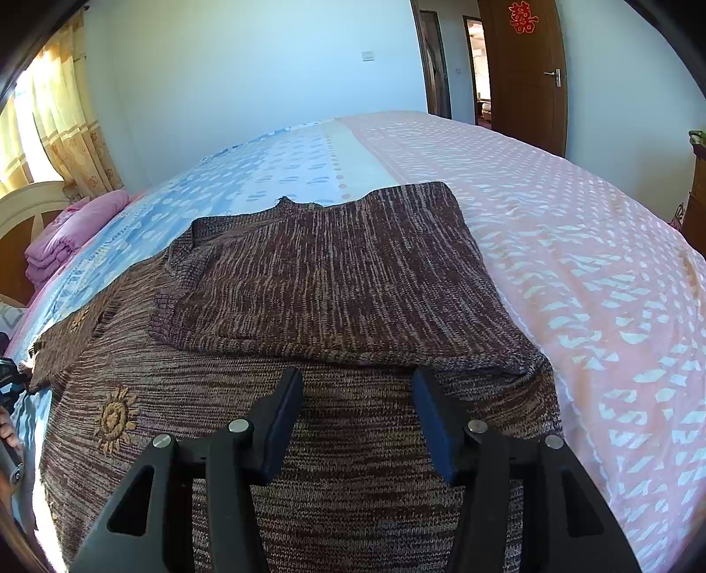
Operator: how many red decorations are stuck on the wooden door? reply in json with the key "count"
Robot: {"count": 1}
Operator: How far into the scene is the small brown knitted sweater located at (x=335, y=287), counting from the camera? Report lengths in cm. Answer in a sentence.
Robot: I'd estimate 16.4 centimeters.
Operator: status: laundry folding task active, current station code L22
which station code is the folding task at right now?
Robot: L22
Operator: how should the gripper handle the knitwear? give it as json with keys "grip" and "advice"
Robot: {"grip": "gentle", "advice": "pinch the edge of the fabric and lift slowly so the knit doesn't stretch or snag"}
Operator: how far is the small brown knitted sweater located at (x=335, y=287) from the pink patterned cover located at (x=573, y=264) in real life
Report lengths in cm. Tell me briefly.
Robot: Approximately 17.0 centimeters.
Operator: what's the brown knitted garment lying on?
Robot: the bed
